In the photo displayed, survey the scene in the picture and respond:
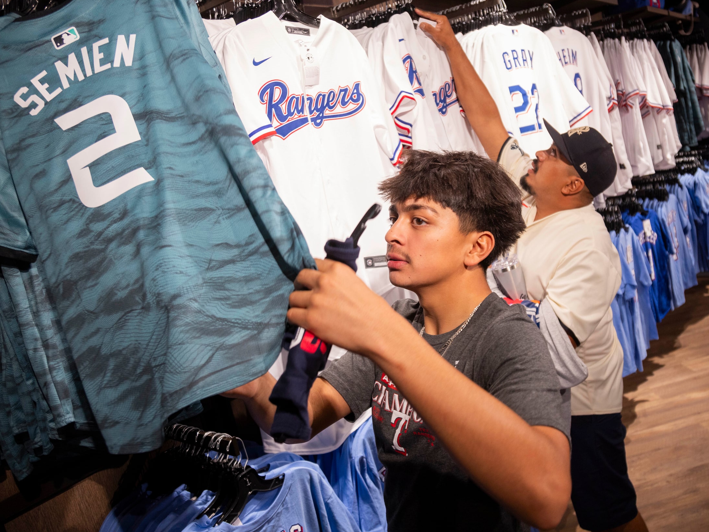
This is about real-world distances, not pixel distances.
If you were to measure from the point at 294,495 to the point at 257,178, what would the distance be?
967 mm

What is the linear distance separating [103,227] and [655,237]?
12.2 ft

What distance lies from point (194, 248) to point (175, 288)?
0.27 ft

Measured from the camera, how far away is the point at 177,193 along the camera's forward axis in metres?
1.08

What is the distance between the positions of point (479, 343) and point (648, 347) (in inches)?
116

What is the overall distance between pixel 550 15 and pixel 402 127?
151 cm

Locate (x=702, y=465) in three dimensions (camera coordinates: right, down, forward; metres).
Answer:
(1.79, 1.02, 2.89)

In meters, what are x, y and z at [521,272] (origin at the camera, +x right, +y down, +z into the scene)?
(0.54, 0.02, 1.81)

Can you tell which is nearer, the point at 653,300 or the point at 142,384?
the point at 142,384

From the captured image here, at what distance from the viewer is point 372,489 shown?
1.99m

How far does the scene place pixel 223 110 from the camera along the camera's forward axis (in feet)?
3.53

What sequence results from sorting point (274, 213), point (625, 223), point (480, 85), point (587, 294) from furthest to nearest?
1. point (625, 223)
2. point (480, 85)
3. point (587, 294)
4. point (274, 213)

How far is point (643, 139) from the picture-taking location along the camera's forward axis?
377 cm

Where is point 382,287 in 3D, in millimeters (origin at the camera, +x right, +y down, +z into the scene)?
(91, 70, 1842)

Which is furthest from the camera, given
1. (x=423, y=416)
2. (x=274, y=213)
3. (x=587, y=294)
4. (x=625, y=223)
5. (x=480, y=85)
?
(x=625, y=223)

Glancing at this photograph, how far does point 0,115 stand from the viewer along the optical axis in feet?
4.00

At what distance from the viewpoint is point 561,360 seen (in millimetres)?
1572

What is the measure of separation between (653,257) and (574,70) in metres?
1.54

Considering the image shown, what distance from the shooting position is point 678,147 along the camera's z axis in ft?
13.9

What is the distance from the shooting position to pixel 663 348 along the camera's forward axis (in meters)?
4.45

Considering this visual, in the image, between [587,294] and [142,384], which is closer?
[142,384]

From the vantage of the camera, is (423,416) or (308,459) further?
(308,459)

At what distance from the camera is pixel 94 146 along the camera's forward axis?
3.77ft
